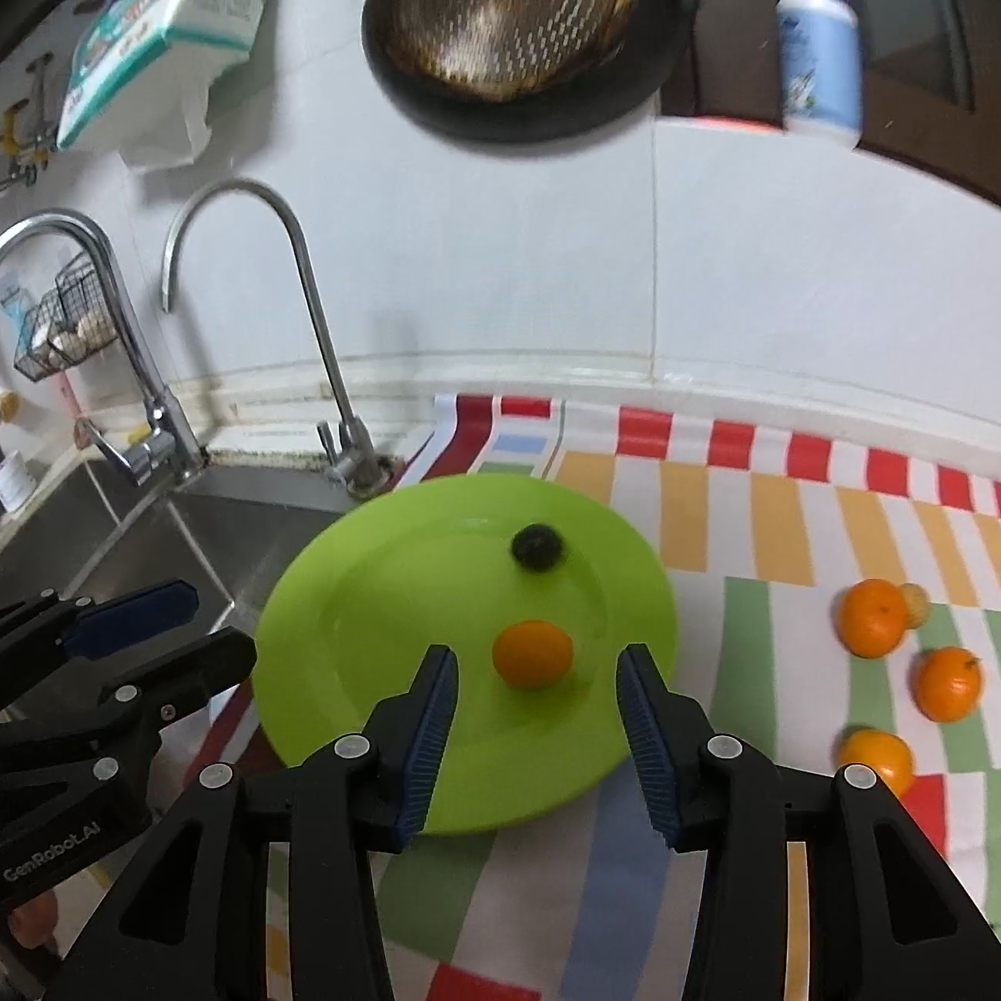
Width-wise, the small orange fruit seen at x=531, y=654 comes in at 3.5 cm.
Of the small orange fruit seen at x=531, y=654 and the striped cloth, the one nearer the lens is the striped cloth.
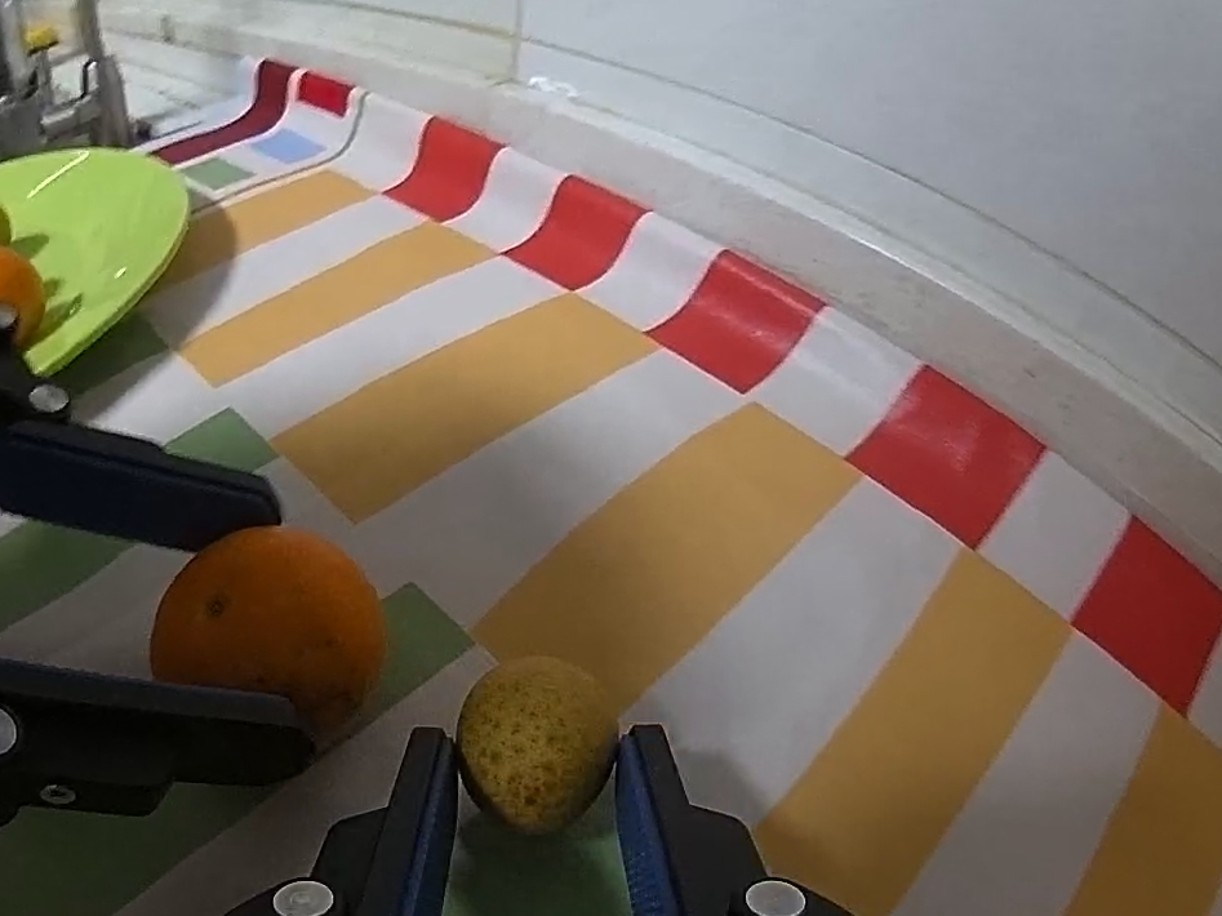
Width-wise, the small yellow fruit seen at x=534, y=717 comes in at 2.4 cm.
Of the small yellow fruit seen at x=534, y=717 and the green plate, the one nearer the lens is the small yellow fruit.
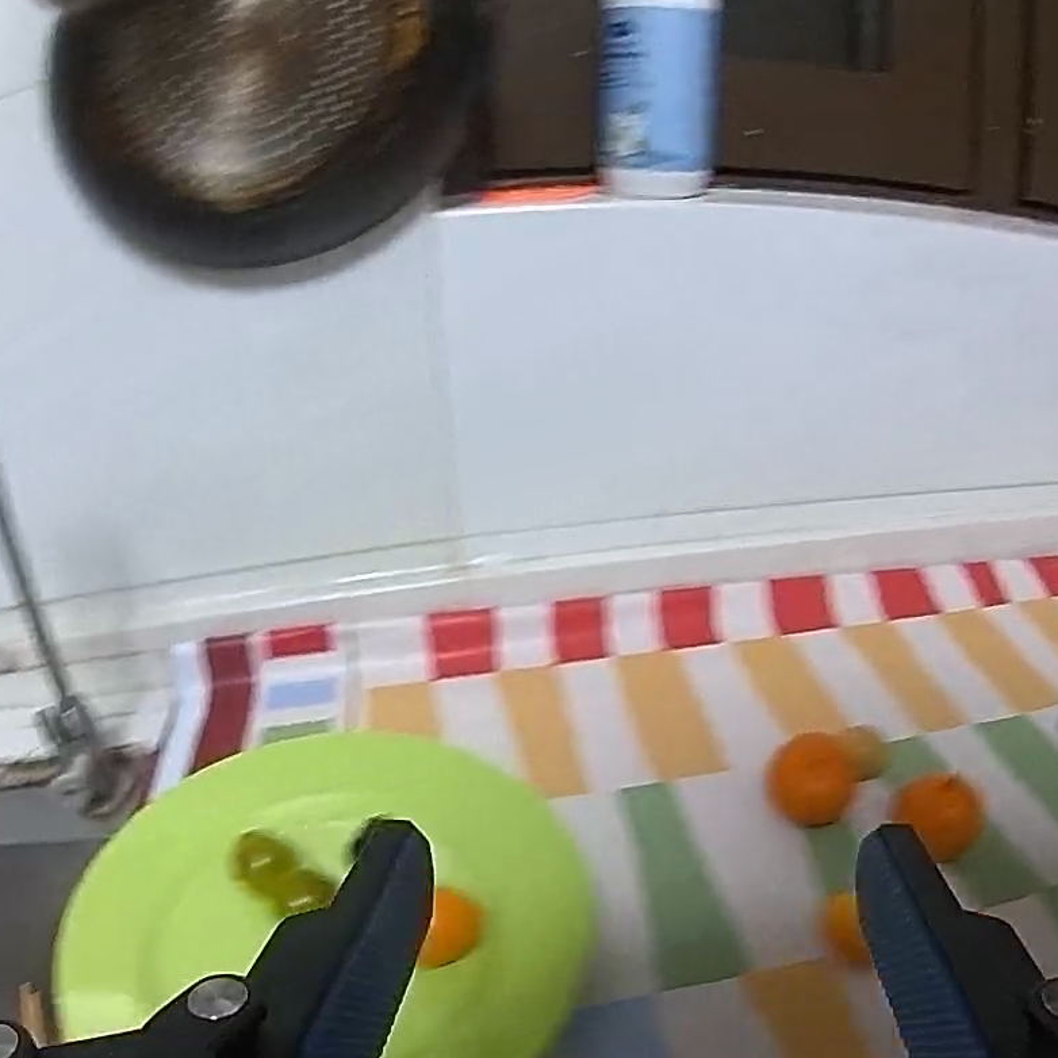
Width-wise, the larger round orange seen at x=807, y=777 comes in at 3.8 cm.
Of the small orange citrus fruit seen at x=462, y=911 and the larger round orange seen at x=807, y=777, the one nearer the lens is the small orange citrus fruit.
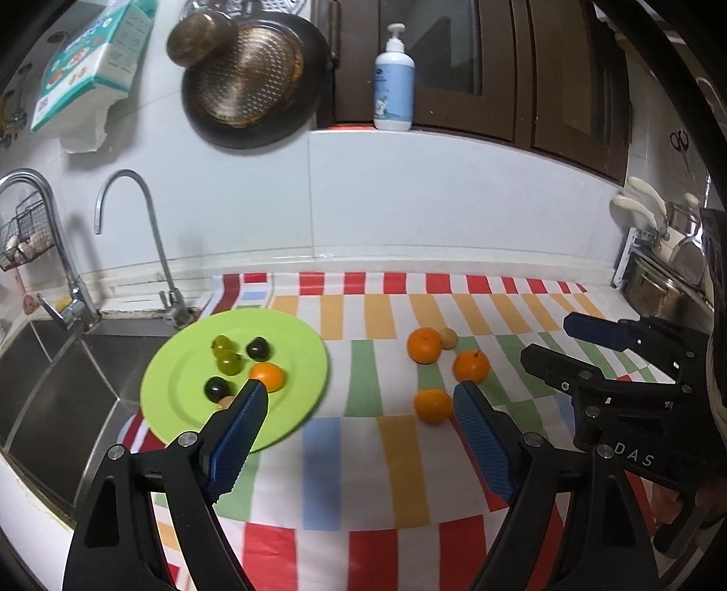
Width-wise, the orange fruit seen at x=425, y=341 comes in at 3.9 cm.
Of the green plate and the striped cloth, the one nearer the lens is the striped cloth.
